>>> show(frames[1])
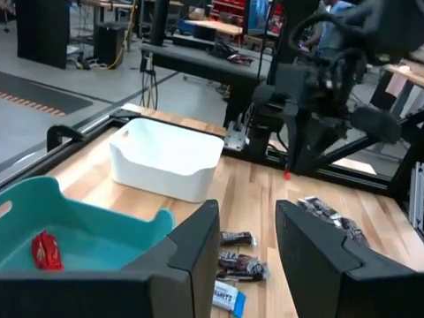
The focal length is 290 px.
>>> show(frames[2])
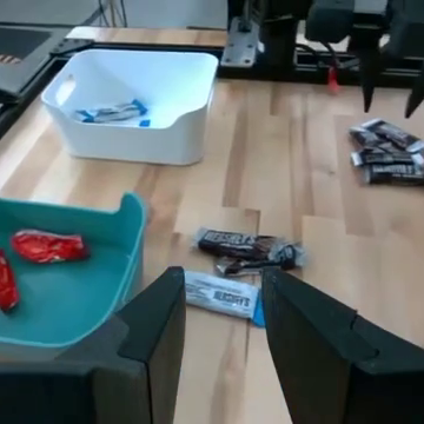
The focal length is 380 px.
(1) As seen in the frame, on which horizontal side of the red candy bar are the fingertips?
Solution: right
